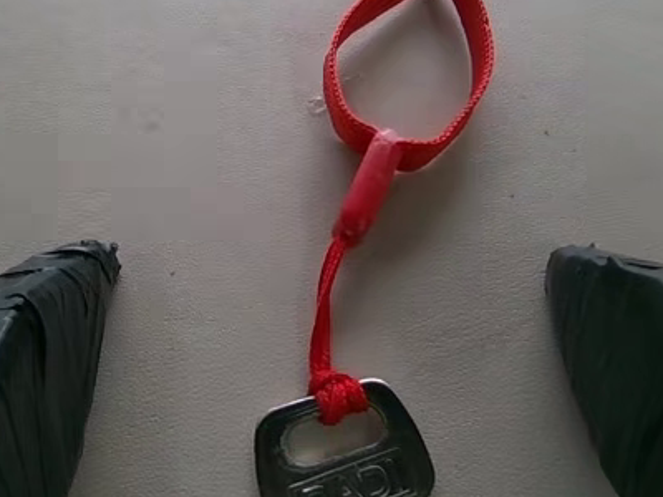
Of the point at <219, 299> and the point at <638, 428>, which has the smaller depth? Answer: The point at <638, 428>.
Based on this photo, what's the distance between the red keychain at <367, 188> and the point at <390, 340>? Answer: 2.4 centimetres.
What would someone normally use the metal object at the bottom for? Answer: Opening a lock
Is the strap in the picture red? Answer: Yes, the strap is red.
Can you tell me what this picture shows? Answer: A metal key head tied to a looped strap lies on a pale textured surface between two dark, wrapped gripper fingers.
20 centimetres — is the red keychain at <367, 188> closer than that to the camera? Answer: Yes.
